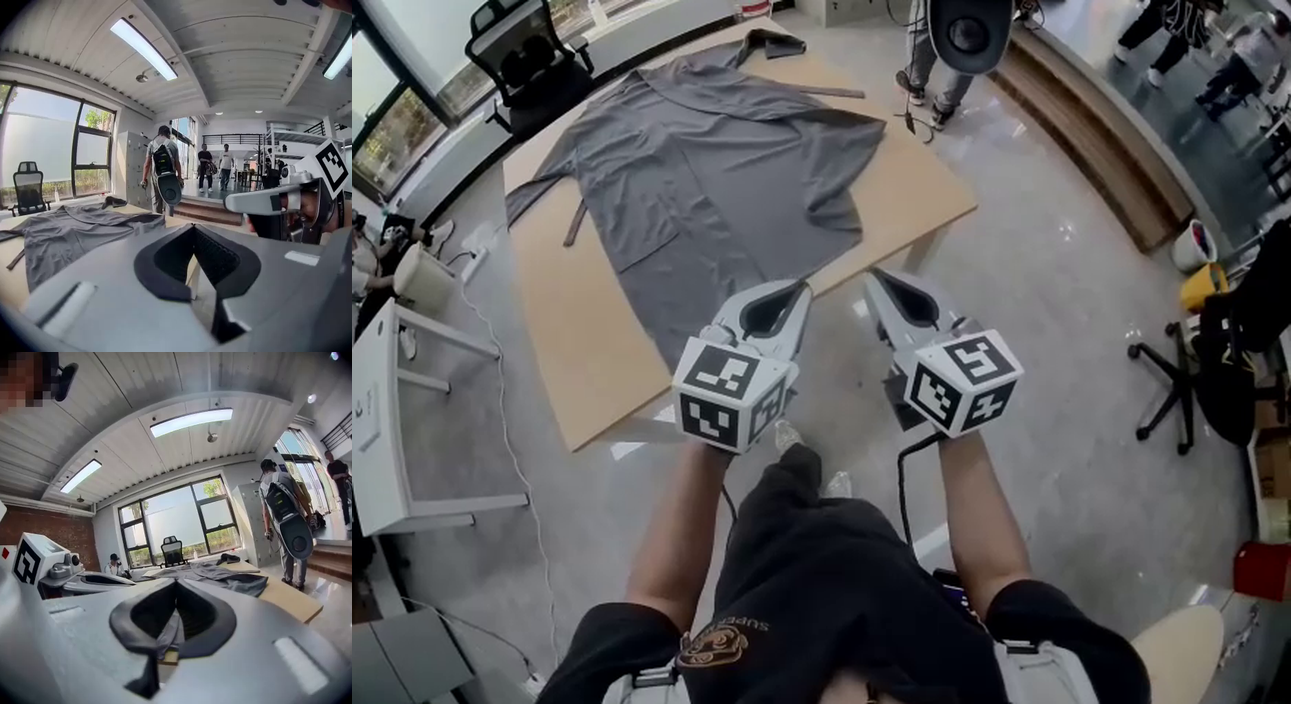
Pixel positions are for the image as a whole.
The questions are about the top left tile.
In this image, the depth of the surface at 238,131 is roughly 4.87 metres.
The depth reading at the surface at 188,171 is 5.81 metres.
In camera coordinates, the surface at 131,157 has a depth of 2.26 metres.
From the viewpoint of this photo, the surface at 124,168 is 2.18 metres away.
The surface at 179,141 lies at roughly 5.14 metres from the camera.
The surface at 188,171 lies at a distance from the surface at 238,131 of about 3.72 metres.
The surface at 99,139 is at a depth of 2.24 metres.
